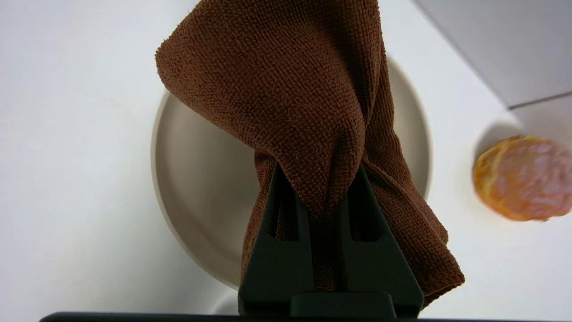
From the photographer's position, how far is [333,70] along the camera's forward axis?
10.3cm

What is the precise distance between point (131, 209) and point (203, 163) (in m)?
0.07

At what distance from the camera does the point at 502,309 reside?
0.29 metres

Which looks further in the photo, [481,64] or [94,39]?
[481,64]

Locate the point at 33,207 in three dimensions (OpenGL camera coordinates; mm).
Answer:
(-190, -32, -215)

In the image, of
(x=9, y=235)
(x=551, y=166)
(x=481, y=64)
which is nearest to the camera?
(x=9, y=235)

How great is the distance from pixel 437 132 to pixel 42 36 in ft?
1.16

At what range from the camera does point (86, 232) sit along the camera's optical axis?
221 millimetres

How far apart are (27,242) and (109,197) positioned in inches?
2.47

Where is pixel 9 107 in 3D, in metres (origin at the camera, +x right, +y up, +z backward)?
(-0.208, 0.043, -0.216)

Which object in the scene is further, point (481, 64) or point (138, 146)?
point (481, 64)

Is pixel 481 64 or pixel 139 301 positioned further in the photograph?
pixel 481 64

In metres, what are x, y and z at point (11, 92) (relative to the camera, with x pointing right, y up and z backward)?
(-0.207, 0.054, -0.217)

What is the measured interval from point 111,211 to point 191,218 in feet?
0.21

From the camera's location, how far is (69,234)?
219mm

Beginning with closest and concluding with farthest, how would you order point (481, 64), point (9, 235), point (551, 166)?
point (9, 235) < point (551, 166) < point (481, 64)

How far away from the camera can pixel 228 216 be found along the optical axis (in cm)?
23.6

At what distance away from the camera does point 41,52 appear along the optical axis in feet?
0.73

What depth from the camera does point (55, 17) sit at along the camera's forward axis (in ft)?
0.74

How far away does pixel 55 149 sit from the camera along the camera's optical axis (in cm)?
22.0

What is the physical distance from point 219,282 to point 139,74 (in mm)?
183

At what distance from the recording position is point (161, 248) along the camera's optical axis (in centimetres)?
23.1

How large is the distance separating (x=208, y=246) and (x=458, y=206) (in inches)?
9.47
